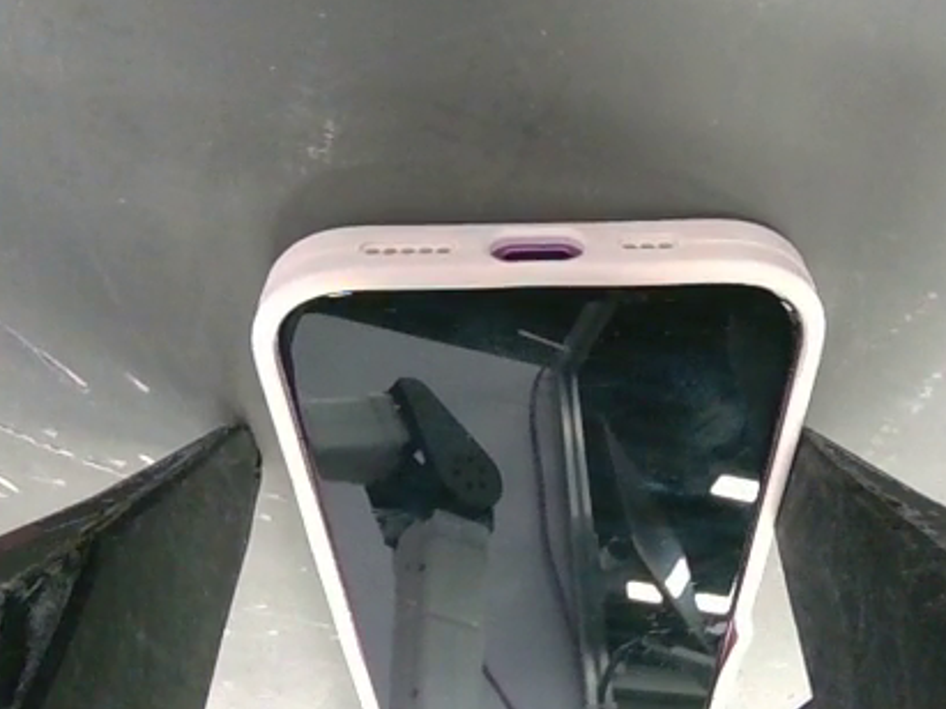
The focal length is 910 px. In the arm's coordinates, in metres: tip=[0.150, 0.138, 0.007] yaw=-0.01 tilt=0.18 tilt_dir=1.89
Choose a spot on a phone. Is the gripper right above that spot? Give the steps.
Phone: at (542, 498)
Going straight down, the gripper lands at: (513, 442)
Gap right in the picture ~ 0.005 m
Gap up in the picture ~ 0.001 m
Picture right, in the arm's axes = (cos(yaw), sin(yaw)) = (cos(-0.01), sin(-0.01)) = (1.000, -0.010)
Picture up, in the arm's axes = (-sin(yaw), cos(yaw)) = (0.010, 1.000)
Move = gap right * picture right + gap up * picture up = 0.005 * (1.000, -0.010) + 0.001 * (0.010, 1.000) = (0.005, 0.001) m
Target = tip + move = (0.150, 0.138) + (0.005, 0.001) = (0.155, 0.139) m
Length of the move = sqrt(0.005**2 + 0.001**2) = 0.005 m
Lined up (within 0.02 m)? 0.005 < 0.02, so yes
